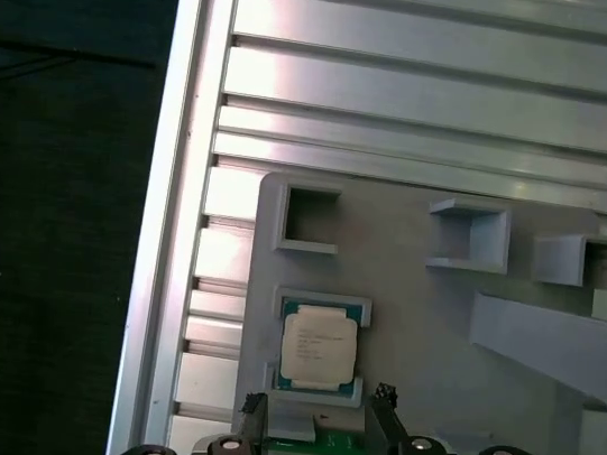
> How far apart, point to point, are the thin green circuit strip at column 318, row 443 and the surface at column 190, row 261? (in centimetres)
13.3 centimetres
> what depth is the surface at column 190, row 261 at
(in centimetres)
28.0 centimetres
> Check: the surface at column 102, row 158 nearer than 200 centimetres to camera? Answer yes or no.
yes
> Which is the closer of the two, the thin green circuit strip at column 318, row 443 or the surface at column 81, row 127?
the thin green circuit strip at column 318, row 443
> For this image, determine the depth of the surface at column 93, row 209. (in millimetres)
1097 millimetres
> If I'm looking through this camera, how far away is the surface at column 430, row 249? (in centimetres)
28.1 centimetres
